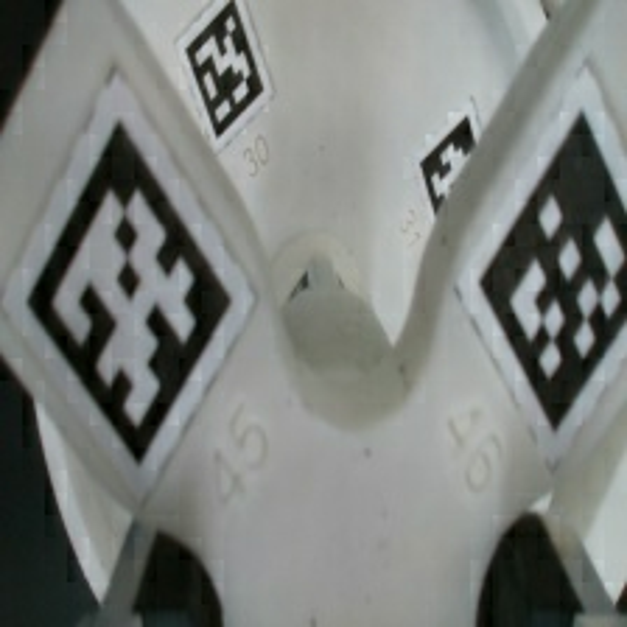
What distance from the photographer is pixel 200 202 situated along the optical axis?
0.166 feet

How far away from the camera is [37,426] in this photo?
0.620 feet

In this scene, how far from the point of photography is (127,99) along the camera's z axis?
0.048 meters

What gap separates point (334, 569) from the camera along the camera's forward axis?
6.0 centimetres

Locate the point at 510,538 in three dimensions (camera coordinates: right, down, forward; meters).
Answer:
(0.026, 0.018, 0.061)

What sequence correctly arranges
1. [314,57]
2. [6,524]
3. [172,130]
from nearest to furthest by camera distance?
[172,130], [314,57], [6,524]

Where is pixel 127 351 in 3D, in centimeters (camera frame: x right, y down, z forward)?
(-2.3, 0.3, 5.3)

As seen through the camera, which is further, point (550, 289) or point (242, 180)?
point (242, 180)

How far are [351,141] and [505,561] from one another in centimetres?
9.4

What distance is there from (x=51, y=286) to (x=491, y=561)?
2.34 inches

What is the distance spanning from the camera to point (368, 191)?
14.1 cm

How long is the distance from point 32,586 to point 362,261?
0.172 meters

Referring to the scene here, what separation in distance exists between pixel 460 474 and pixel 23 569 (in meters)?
0.212

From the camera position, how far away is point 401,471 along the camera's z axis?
0.191ft

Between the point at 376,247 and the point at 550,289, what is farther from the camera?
the point at 376,247

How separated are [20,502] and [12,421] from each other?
22 mm

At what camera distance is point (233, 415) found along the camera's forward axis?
0.181 feet

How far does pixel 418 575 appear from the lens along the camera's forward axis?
61mm

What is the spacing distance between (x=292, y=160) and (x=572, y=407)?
0.319 feet

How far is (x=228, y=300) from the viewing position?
5.3 cm

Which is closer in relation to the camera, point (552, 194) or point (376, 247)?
point (552, 194)

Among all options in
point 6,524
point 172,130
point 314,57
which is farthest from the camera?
point 6,524

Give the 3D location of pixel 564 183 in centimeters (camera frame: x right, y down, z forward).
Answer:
(2.9, -0.8, 5.2)
